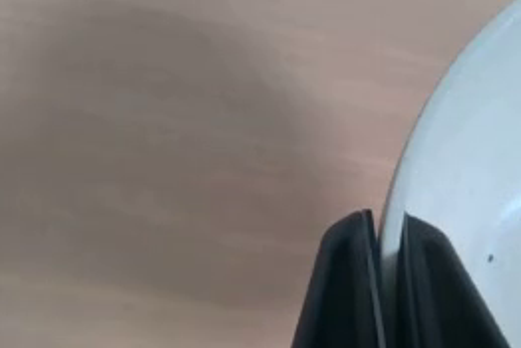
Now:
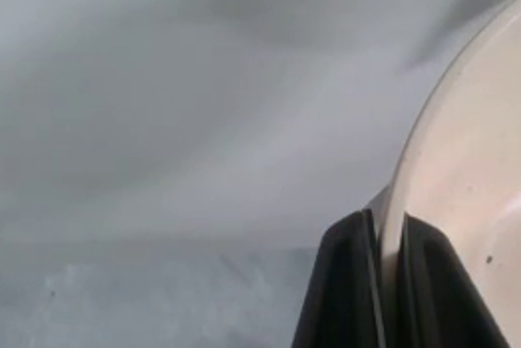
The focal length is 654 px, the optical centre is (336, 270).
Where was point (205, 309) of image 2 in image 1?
out of view
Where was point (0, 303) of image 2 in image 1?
out of view
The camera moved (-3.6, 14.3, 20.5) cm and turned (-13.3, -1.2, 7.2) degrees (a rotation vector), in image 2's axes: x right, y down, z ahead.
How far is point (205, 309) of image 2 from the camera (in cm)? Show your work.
In image 1: out of view, so can't triangulate
Depth by eye ≈ 75.2 cm
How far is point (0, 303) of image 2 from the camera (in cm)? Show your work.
In image 1: out of view, so can't triangulate
Depth by eye ≈ 68.6 cm
